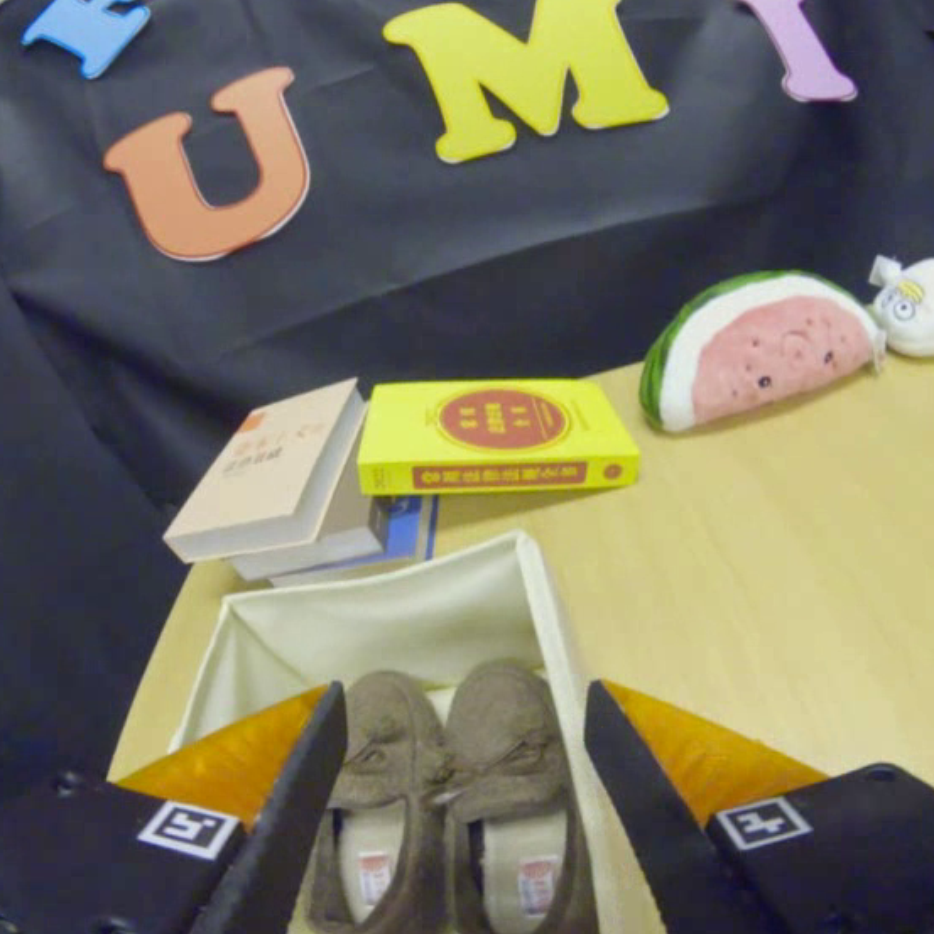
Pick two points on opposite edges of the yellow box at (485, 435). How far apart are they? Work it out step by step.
Physical span ≈ 25.3 cm
Opposite edges: (363, 439), (628, 432)
Apparent span = √((628 - 363)² + (439 - 432)²) = 265 px
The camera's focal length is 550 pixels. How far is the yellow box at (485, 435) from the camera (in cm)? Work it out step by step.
Distance = focal length · physical span / apparent span = 550 · 25.3 / 265 = 52.5 cm
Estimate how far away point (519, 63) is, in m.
0.570
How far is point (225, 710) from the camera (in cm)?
25.0
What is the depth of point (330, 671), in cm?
32.3
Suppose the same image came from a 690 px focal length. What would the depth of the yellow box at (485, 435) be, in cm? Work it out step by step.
Distance = focal length · physical span / apparent span = 690 · 25.3 / 265 = 65.9 cm
